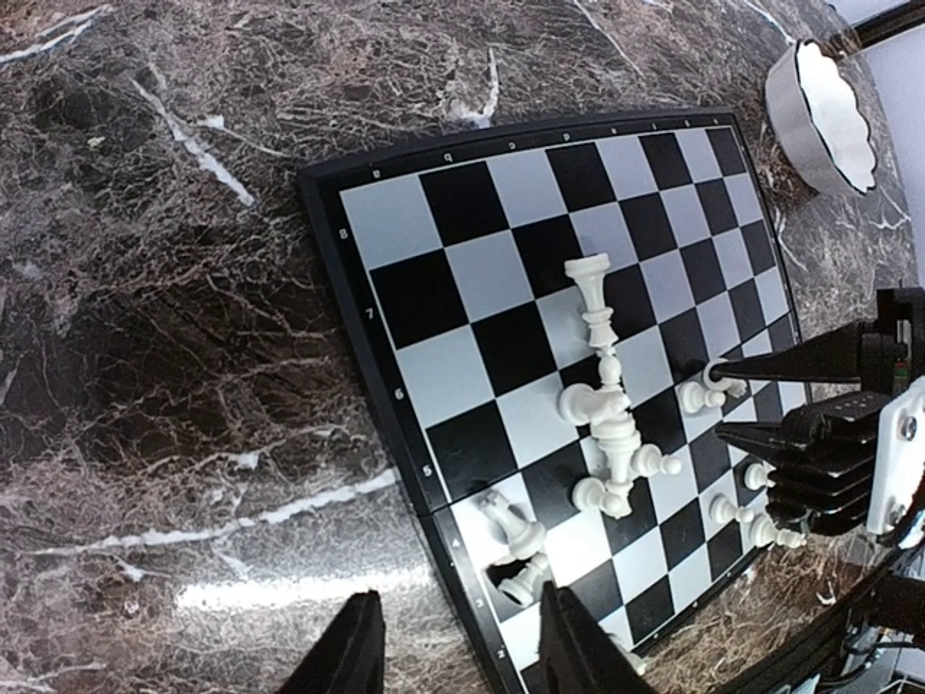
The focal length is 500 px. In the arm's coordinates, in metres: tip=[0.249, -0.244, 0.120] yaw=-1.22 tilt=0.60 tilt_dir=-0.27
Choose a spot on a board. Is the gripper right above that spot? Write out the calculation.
Board: pixel (448, 234)
Where the gripper would land: (359, 498)
Gap right in the picture ≈ 0.033 m
Gap up in the picture ≈ 0.105 m
Picture right, in the arm's axes = (cos(yaw), sin(yaw)) = (cos(-1.22), sin(-1.22)) = (0.344, -0.939)
Picture up, in the arm's axes = (-sin(yaw), cos(yaw)) = (0.939, 0.344)
Move = gap right × picture right + gap up × picture up = 0.033 × (0.344, -0.939) + 0.105 × (0.939, 0.344) = (0.110, 0.005) m
Goal = tip + move = (0.249, -0.244) + (0.110, 0.005) = (0.359, -0.239) m
Length of the move = √(0.110² + 0.005²) = 0.110 m
Lined up (within 0.02 m)? 0.110 ≥ 0.02, so no
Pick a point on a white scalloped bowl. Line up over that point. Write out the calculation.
White scalloped bowl: pixel (817, 133)
Where the gripper would land: (359, 498)
Gap right in the picture ≈ 0.307 m
Gap up in the picture ≈ 0.216 m
Picture right, in the arm's axes = (cos(yaw), sin(yaw)) = (cos(-1.22), sin(-1.22)) = (0.344, -0.939)
Picture up, in the arm's axes = (-sin(yaw), cos(yaw)) = (0.939, 0.344)
Move = gap right × picture right + gap up × picture up = 0.307 × (0.344, -0.939) + 0.216 × (0.939, 0.344) = (0.308, -0.214) m
Goal = tip + move = (0.249, -0.244) + (0.308, -0.214) = (0.557, -0.458) m
Length of the move = √(0.308² + (-0.214)²) = 0.375 m
Lined up to begin with (within 0.02 m)? 0.375 ≥ 0.02, so no
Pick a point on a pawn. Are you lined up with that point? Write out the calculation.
Pawn: pixel (525, 535)
Where the gripper would land: (359, 498)
Gap right in the picture ≈ 0.059 m
Gap up in the picture ≈ -0.014 m
Picture right, in the arm's axes = (cos(yaw), sin(yaw)) = (cos(-1.22), sin(-1.22)) = (0.344, -0.939)
Picture up, in the arm's axes = (-sin(yaw), cos(yaw)) = (0.939, 0.344)
Move = gap right × picture right + gap up × picture up = 0.059 × (0.344, -0.939) + (-0.014) × (0.939, 0.344) = (0.007, -0.060) m
Goal = tip + move = (0.249, -0.244) + (0.007, -0.060) = (0.256, -0.304) m
Length of the move = √(0.007² + (-0.060)²) = 0.060 m
Lined up (within 0.02 m)? 0.060 ≥ 0.02, so no
